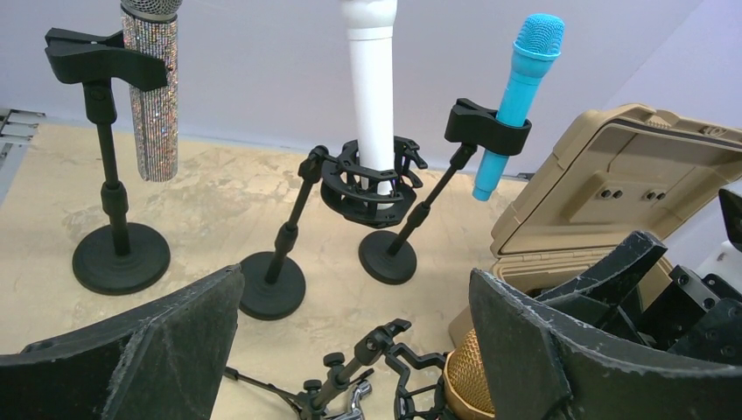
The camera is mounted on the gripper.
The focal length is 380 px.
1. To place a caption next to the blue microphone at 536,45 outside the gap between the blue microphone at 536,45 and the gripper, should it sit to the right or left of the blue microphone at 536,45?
right
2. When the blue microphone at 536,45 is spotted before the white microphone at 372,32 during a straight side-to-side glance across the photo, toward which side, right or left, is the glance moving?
left
